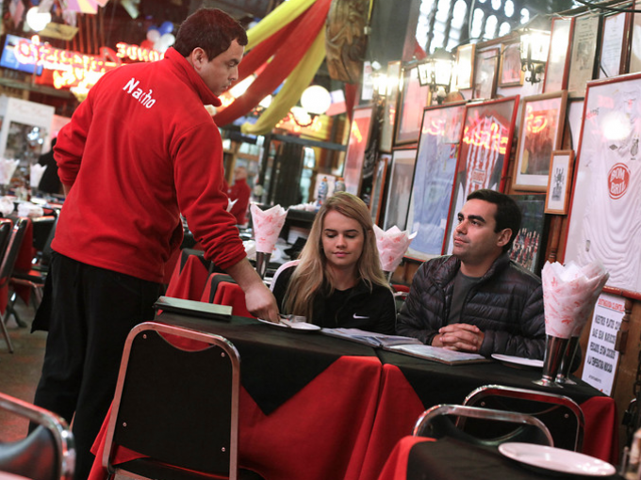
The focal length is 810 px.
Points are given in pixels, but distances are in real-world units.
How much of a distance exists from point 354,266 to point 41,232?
4.64 metres

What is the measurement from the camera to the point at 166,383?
6.97 ft

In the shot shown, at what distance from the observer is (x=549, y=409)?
7.54 ft

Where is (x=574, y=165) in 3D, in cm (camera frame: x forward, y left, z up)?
(445, -139, 41)

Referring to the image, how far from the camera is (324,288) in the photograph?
3.29 m

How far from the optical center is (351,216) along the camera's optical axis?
3.37m

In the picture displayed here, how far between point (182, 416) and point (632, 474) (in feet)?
3.88

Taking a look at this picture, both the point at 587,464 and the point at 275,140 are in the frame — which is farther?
the point at 275,140

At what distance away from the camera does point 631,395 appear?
3.82 meters

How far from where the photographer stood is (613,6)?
4.32m

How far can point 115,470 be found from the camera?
86.6 inches

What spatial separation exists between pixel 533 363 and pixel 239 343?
1000 mm

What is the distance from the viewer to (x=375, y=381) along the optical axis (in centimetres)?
228

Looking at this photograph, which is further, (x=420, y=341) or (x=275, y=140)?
(x=275, y=140)

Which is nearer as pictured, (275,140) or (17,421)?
(17,421)

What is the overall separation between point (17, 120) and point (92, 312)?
49.9ft

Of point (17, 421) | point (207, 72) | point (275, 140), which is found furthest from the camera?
point (275, 140)

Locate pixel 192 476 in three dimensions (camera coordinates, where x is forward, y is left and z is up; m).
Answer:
(2.18, 0.34, -0.64)

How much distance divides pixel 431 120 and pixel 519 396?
4.57m

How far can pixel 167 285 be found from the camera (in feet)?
18.1

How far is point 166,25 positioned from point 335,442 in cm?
1597

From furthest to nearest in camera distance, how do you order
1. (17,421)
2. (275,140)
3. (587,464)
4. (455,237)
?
(275,140) > (17,421) > (455,237) > (587,464)

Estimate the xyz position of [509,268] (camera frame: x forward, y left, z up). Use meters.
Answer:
(3.23, -0.75, -0.11)
